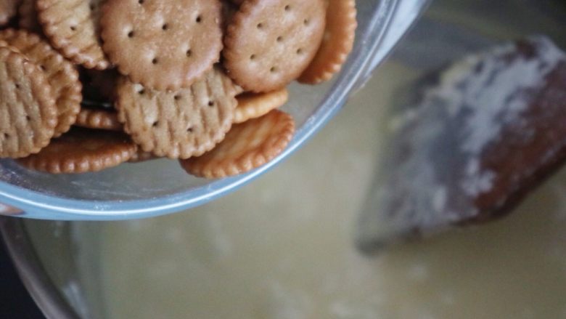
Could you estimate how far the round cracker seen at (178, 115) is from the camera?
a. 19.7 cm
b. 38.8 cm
b

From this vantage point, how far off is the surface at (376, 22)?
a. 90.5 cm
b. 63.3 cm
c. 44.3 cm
c

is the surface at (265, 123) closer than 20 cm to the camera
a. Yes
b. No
b

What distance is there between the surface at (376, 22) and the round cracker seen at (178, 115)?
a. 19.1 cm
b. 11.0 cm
b

